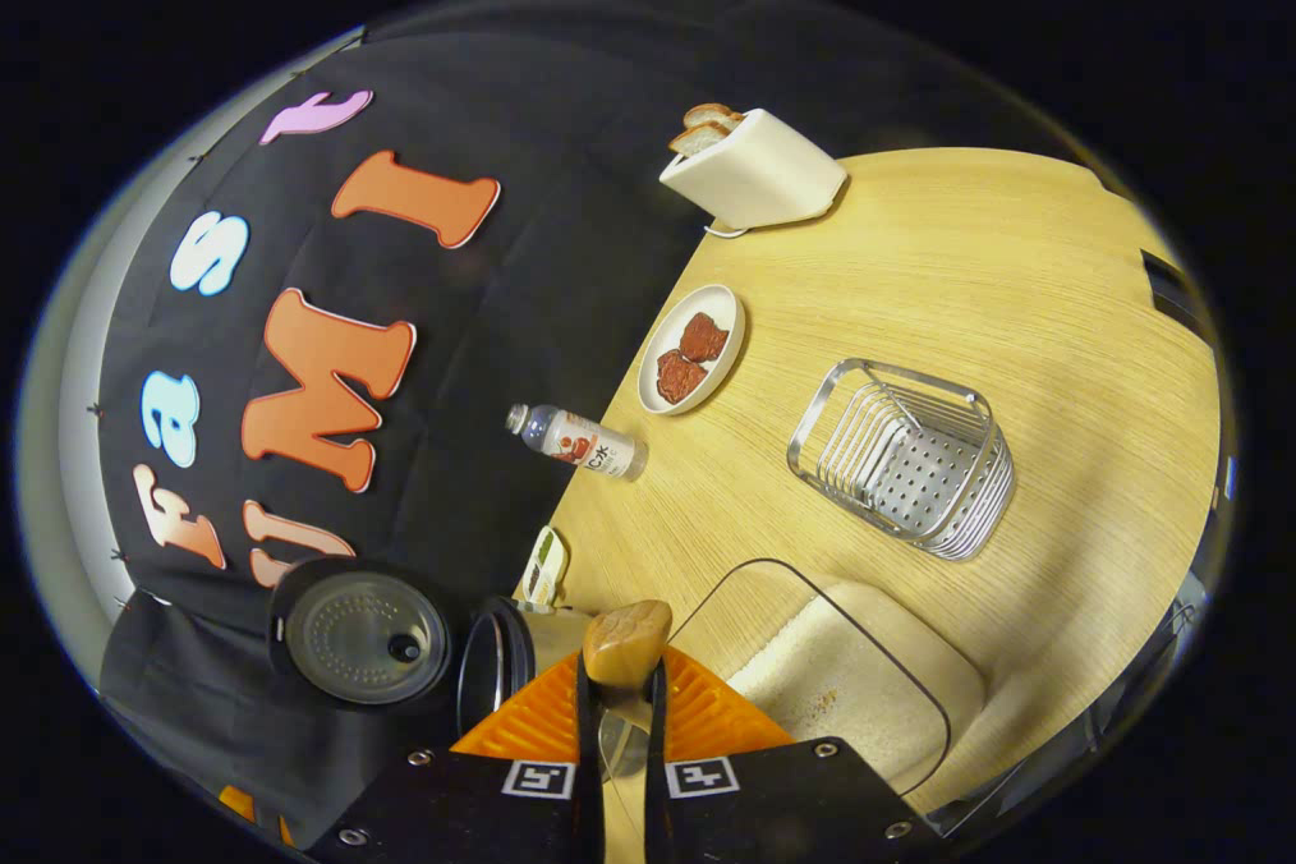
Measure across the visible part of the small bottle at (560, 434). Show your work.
Actual size ~ 19.0 cm
Endpoints: (510, 414), (643, 467)
Size in pixels = sqrt((643 - 510)**2 + (467 - 414)**2) = 143 px
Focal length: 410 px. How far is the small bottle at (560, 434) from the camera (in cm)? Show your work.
Distance = focal length * actual size / size in pixels = 410 * 19.0 / 143 = 54.5 cm
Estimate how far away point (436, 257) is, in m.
0.556
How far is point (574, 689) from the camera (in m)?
0.101
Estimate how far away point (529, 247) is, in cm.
59.7
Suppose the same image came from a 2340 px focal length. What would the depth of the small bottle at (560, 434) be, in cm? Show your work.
Distance = focal length * actual size / size in pixels = 2340 * 19.0 / 143 = 310.9 cm
